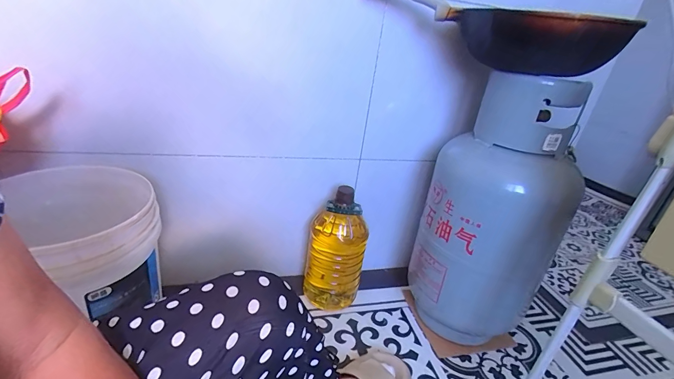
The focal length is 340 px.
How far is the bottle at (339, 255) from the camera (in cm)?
93.9
